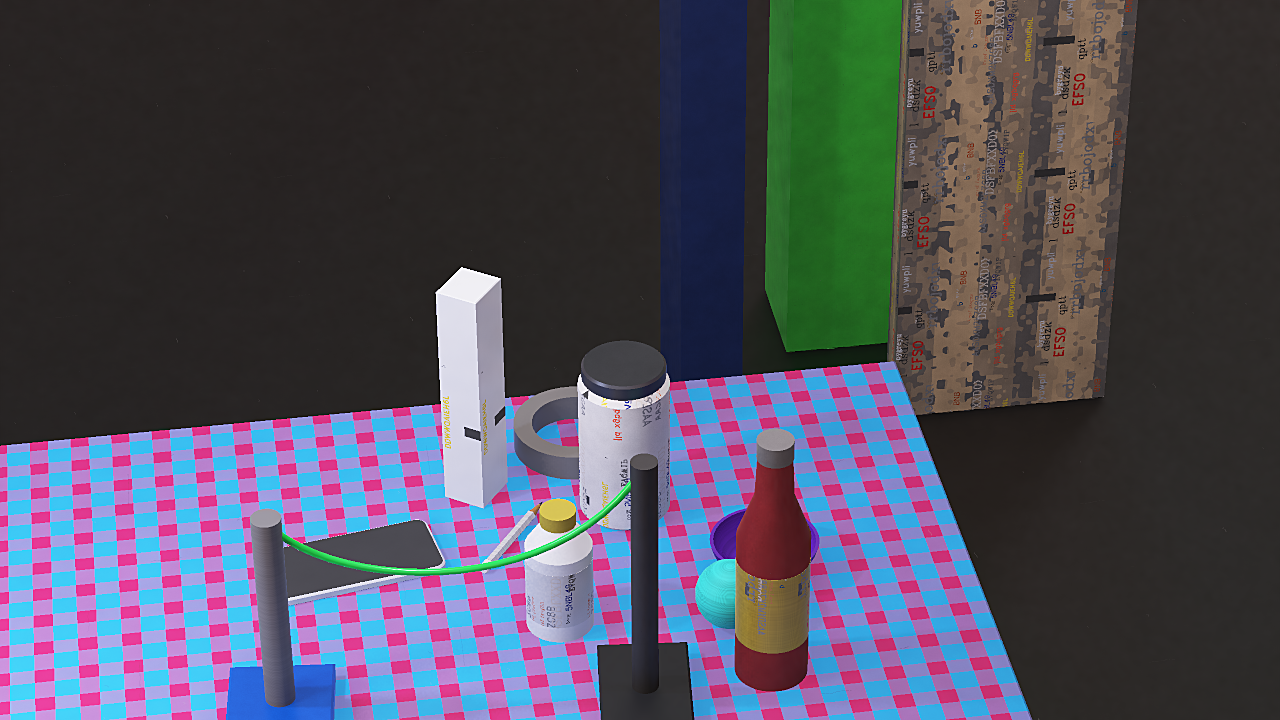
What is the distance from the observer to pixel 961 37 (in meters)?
4.276

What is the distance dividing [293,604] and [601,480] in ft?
0.928

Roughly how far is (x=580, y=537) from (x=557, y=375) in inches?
72.25

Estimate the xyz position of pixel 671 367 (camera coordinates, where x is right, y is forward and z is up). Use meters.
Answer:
(0.041, 4.491, -0.010)

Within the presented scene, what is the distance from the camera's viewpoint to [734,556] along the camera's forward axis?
2.970 metres

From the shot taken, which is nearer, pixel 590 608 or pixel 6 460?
pixel 590 608

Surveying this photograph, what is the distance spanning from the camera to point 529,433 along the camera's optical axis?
3.088 m

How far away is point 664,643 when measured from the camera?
2.859m

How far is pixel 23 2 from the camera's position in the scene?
18.192 feet

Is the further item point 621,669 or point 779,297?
point 779,297

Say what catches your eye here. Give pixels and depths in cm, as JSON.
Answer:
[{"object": "pencil", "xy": [512, 536], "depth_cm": 299.1}, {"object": "bottle", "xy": [559, 577], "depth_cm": 284.6}]

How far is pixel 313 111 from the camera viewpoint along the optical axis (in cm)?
525.8

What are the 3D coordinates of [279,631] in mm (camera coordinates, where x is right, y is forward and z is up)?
(-285, 2752, -215)

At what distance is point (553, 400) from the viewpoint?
313.0cm

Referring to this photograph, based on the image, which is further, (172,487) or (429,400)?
(429,400)

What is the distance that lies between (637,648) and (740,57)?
59.33 inches

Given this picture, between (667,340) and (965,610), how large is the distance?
1.624 metres

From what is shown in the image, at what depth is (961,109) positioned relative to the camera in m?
4.335
